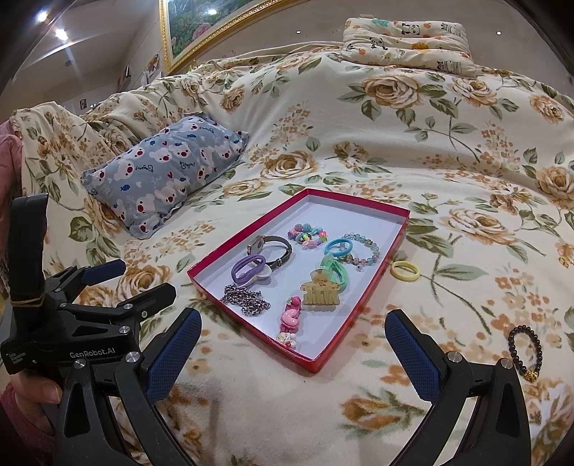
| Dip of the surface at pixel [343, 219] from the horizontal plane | 5 degrees |
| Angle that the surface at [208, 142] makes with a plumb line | 23 degrees |
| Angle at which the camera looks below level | 28 degrees |
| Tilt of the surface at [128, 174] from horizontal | 60 degrees |
